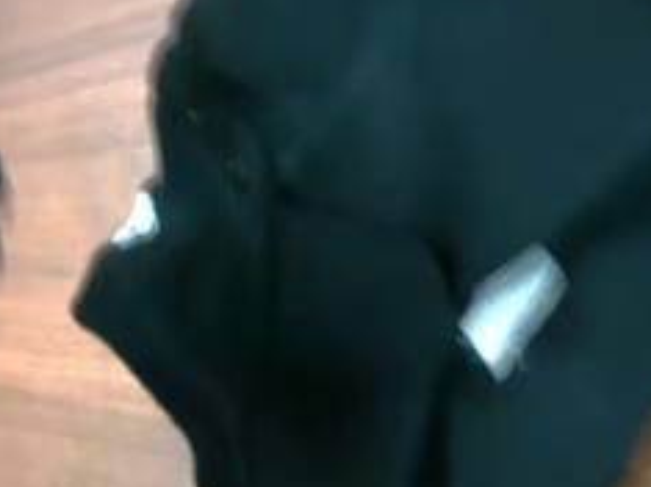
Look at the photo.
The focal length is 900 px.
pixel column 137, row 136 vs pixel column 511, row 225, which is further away pixel column 137, row 136
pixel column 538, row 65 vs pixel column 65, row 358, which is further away pixel column 65, row 358
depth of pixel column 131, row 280 0.294 m
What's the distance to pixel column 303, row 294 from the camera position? 0.260 m
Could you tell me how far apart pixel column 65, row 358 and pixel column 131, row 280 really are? 0.115 m
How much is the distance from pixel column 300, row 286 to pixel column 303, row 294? 0.003 m
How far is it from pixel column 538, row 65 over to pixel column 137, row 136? 0.217 m
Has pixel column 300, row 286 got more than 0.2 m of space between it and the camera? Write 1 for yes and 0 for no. 1
